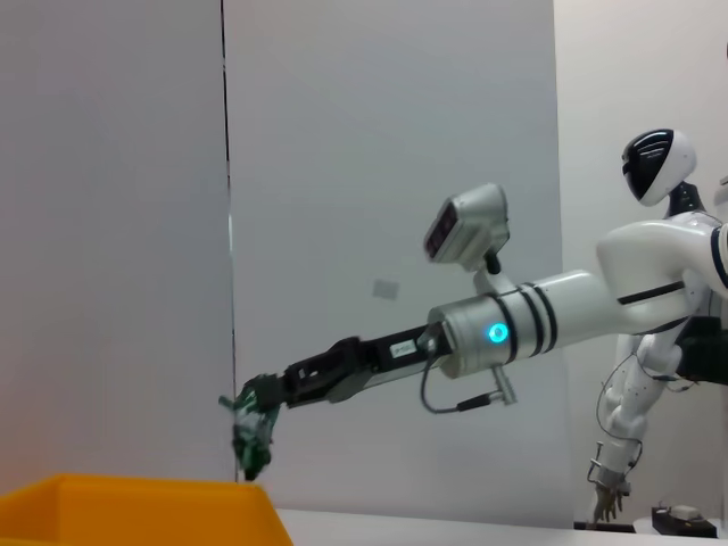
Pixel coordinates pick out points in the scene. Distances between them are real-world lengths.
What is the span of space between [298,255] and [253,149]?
0.146 metres

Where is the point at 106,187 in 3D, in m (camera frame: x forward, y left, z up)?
(0.651, 0.233, 0.083)

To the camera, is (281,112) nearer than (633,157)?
Yes

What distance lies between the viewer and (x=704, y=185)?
2475 mm

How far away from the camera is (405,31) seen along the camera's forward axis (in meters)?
0.824

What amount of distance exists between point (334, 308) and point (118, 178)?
0.298m

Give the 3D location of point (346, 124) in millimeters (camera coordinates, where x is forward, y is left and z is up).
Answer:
(842, 12, 185)

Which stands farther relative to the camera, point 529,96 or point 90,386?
point 529,96

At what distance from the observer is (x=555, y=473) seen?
777 millimetres

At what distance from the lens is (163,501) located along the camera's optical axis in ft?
1.770

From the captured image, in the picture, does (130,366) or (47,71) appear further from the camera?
(130,366)

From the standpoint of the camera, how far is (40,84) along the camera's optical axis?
22.59 inches

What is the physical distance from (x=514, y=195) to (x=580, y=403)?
1911mm

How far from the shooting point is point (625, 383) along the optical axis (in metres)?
1.907

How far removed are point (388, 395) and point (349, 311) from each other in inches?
4.36

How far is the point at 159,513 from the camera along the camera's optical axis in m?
0.540

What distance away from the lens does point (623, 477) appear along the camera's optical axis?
1926mm

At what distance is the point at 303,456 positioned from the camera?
2.798ft

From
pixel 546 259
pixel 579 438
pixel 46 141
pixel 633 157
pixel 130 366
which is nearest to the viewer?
pixel 46 141

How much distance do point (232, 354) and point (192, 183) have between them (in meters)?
0.222

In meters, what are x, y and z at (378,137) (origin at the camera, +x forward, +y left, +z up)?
(0.832, -0.026, 0.167)

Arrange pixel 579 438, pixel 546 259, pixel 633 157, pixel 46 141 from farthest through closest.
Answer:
pixel 579 438, pixel 633 157, pixel 546 259, pixel 46 141

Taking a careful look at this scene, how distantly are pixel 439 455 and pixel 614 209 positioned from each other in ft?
6.595
